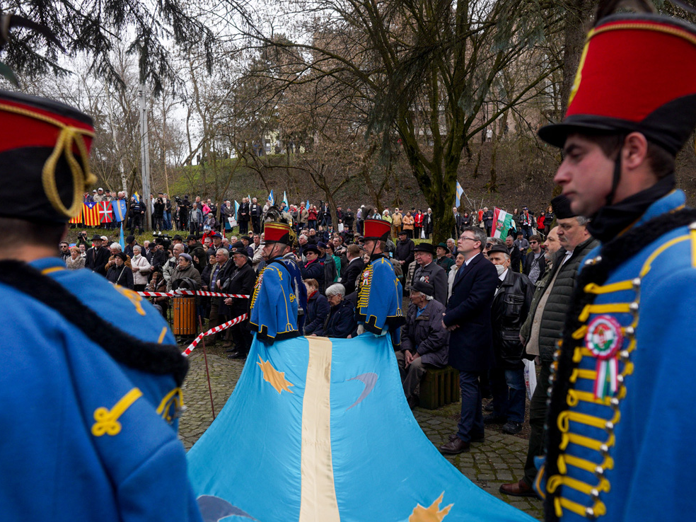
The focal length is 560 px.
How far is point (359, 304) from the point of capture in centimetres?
739

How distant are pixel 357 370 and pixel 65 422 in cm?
487

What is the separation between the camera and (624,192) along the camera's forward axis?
151cm

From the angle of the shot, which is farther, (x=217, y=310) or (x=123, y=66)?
(x=123, y=66)

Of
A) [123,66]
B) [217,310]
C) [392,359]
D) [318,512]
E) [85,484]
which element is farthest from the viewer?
[123,66]

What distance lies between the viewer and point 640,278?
4.49 feet

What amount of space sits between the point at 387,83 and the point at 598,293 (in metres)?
9.21

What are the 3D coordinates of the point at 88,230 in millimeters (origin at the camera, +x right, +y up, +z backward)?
(-11032, 1310, -23912)

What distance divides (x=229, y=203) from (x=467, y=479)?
25502 millimetres

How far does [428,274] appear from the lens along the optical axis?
8.55 meters

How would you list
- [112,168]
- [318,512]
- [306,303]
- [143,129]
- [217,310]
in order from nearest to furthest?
[318,512] < [306,303] < [217,310] < [143,129] < [112,168]

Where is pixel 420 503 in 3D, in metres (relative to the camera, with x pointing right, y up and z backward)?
(0.49, -1.65, -3.84)

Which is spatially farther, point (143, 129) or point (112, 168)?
point (112, 168)

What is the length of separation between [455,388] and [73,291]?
620 cm

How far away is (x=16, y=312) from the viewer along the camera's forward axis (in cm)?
118

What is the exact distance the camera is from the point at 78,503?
1230 mm

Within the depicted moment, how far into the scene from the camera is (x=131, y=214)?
23.9 meters

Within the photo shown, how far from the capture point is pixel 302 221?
2675cm

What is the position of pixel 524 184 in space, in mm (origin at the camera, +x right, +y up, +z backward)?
(12102, 5266, -38835)

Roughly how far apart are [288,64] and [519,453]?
29.8 ft

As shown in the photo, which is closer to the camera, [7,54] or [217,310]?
[7,54]

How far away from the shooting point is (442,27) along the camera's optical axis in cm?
957

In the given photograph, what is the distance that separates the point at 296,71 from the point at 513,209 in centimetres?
2707
